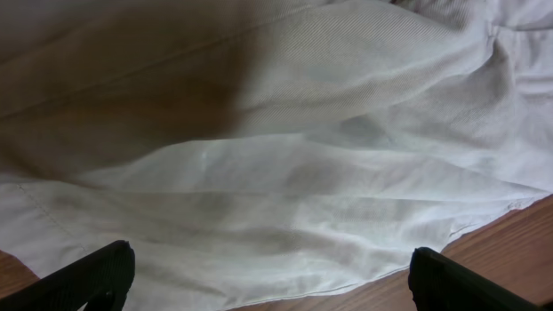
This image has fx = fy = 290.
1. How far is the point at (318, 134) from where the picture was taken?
Roughly 170 millimeters
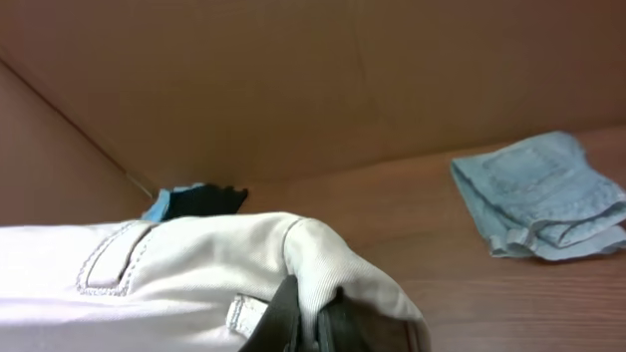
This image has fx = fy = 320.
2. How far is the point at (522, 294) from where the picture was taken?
Roughly 545 millimeters
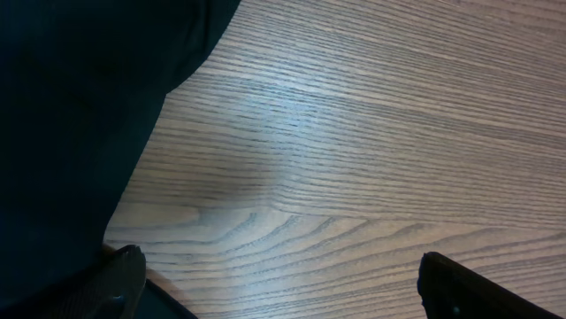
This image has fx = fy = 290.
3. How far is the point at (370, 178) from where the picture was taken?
Roughly 227 millimeters
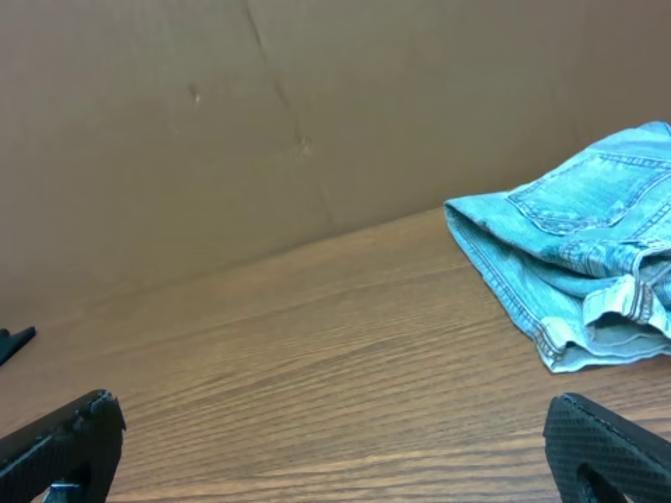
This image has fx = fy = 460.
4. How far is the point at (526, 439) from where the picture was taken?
Roughly 279 millimeters
